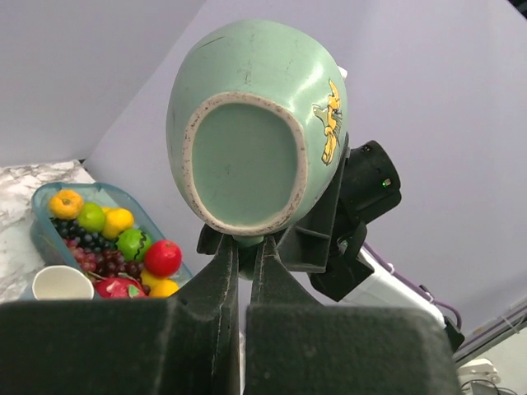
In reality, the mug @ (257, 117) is 6.3 cm wide.
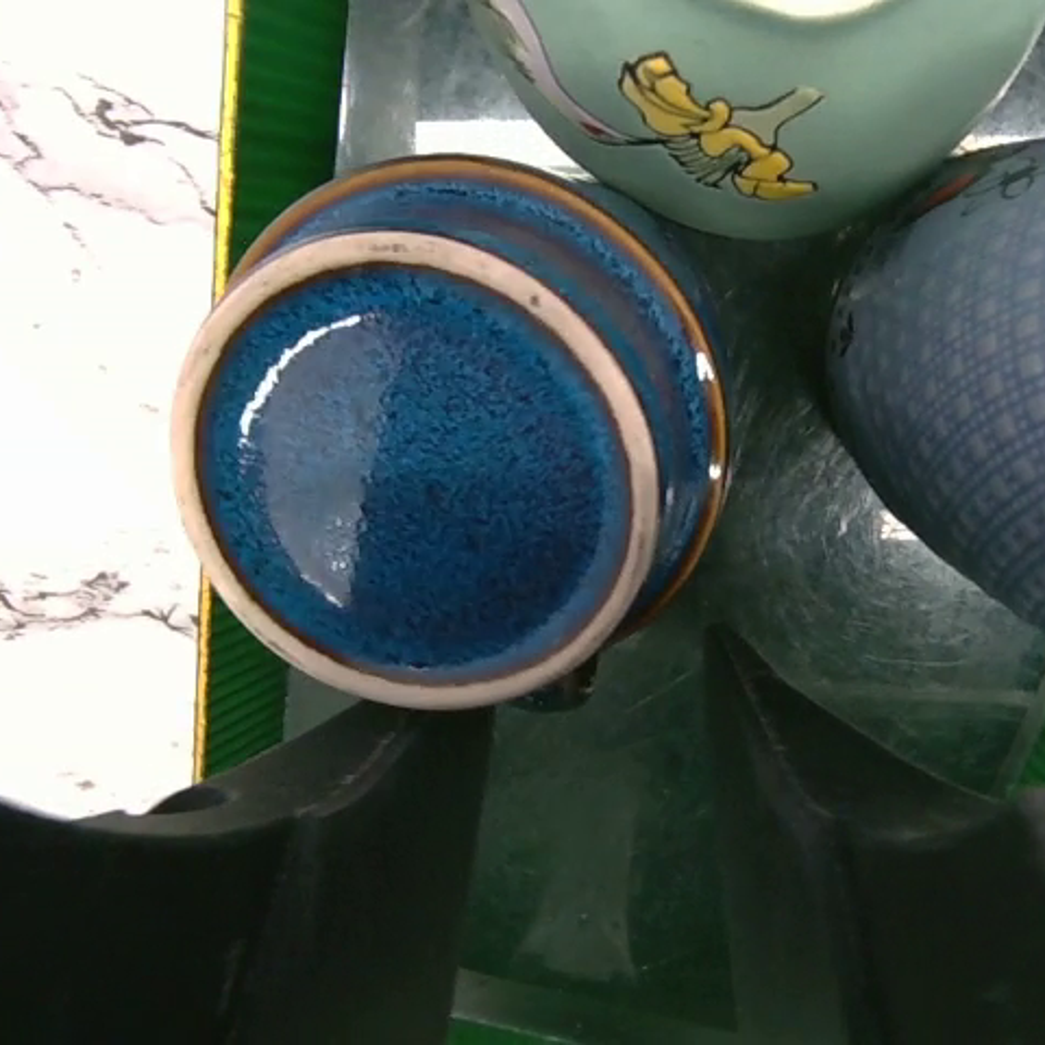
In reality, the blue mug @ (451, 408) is 6.1 cm wide.
